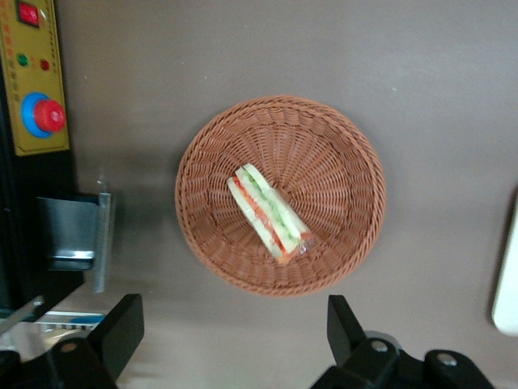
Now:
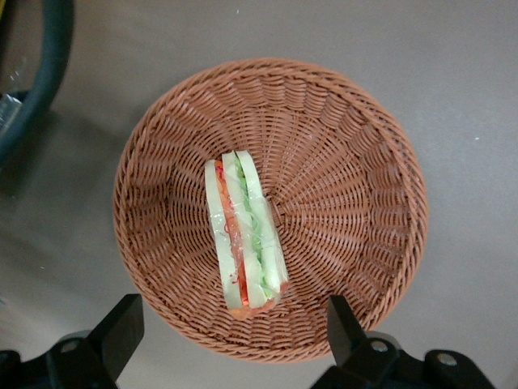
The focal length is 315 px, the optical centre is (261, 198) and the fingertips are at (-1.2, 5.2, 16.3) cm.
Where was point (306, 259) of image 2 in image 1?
[317, 214]
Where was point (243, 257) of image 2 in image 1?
[273, 227]
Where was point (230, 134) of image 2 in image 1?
[234, 156]
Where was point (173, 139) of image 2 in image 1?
[201, 175]
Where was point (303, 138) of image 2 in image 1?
[281, 140]
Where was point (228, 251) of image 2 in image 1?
[263, 228]
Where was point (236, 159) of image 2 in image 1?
[245, 171]
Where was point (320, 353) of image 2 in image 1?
[349, 269]
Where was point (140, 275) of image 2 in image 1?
[217, 267]
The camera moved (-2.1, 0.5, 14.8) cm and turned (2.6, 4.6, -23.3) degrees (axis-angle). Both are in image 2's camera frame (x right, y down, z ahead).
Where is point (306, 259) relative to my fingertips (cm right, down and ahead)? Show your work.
In image 1: (317, 214)
Lens distortion: small
Corrected for the turn = (317, 214) rotated by (-2.6, -4.6, 23.3) degrees = (278, 243)
Parallax in x = 278 - 306 = -28 px
Pixels from centre = 278 - 261 = 17 px
Depth = (focal length * move right - pixels from centre * move ahead) / parallax = (315 * (-2.1) - 17 * 14.8) / (-28) = (-661.5 - 251.6) / (-28) = -913.1 / (-28) = 32.6 cm
Right of the camera = (x - centre x) * depth / focal length = (306 - 261) * 32.6 / 315 = 4.7 cm
Down from the camera = (y - centre y) * depth / focal length = (259 - 198) * 32.6 / 315 = 6.3 cm
From the fingertips = (right, down, depth) - fingertips = (4.7, 6.3, 32.6) - (-1.2, 5.2, 16.3) = (5.9, 1.1, 16.3) cm
Between the fingers? no
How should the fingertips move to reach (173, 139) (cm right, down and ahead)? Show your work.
In image 1: (201, 175)
Lens distortion: small
Corrected for the turn = (201, 175) rotated by (-2.6, -4.6, 23.3) degrees = (187, 161)
Parallax in y = 161 - 139 = 22 px
Pixels from centre = 161 - 198 = -37 px
Depth = (focal length * move down - pixels from centre * move ahead) / parallax = (315 * 0.5 - (-37) * 14.8) / 22 = (157.5 - (-547.6)) / 22 = 705.1 / 22 = 32.1 cm
Right of the camera = (x - centre x) * depth / focal length = (173 - 261) * 32.1 / 315 = -9.0 cm
Down from the camera = (y - centre y) * depth / focal length = (139 - 198) * 32.1 / 315 = -6.0 cm
From the fingertips = (right, down, depth) - fingertips = (-9.0, -6.0, 32.1) - (-1.2, 5.2, 16.3) = (-7.8, -11.2, 15.8) cm
Between the fingers? no
